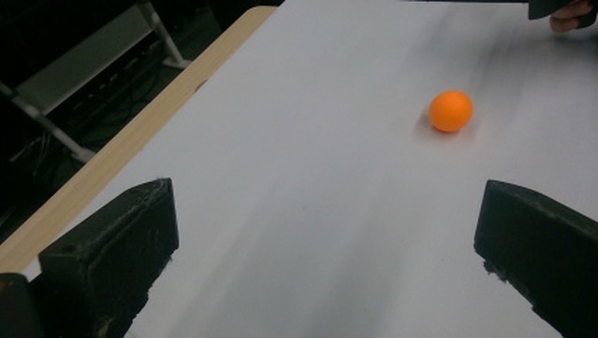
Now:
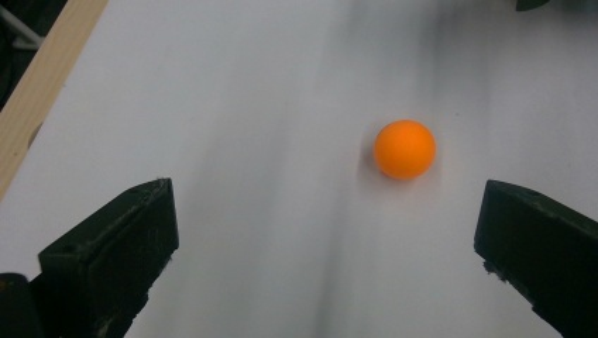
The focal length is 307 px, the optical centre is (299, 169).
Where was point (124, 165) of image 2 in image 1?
[257, 103]
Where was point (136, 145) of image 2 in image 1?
[267, 94]
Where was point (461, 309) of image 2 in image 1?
[471, 214]
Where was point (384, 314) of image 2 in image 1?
[413, 207]
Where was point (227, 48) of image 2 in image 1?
[341, 50]
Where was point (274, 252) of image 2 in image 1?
[345, 162]
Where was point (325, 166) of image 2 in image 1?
[392, 122]
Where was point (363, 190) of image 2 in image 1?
[416, 138]
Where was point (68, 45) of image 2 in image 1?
[234, 40]
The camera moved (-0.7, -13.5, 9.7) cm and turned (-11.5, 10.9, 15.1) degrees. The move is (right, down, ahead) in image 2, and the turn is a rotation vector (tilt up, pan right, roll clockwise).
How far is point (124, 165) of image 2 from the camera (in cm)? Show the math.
Same point in image 1: (257, 103)
Lens distortion: small
Without the rotation = (257, 103) rotated by (11.5, -10.9, -15.1) degrees = (164, 53)
Shift in y = 53 - 165 = -112 px
Pixels from centre = 53 - 169 = -116 px
Depth = (focal length · move down - pixels from centre · move ahead) / shift = (307 · (-13.5) - (-116) · 9.7) / (-112) = (-4144.5 - (-1125.2)) / (-112) = -3019.3 / (-112) = 27.0 cm
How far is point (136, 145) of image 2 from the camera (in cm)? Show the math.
Same point in image 1: (267, 94)
Lens distortion: small
Without the rotation = (267, 94) rotated by (11.5, -10.9, -15.1) degrees = (172, 40)
Shift in y = 40 - 145 = -105 px
Pixels from centre = 40 - 169 = -129 px
Depth = (focal length · move down - pixels from centre · move ahead) / shift = (307 · (-13.5) - (-129) · 9.7) / (-105) = (-4144.5 - (-1251.3)) / (-105) = -2893.2 / (-105) = 27.6 cm
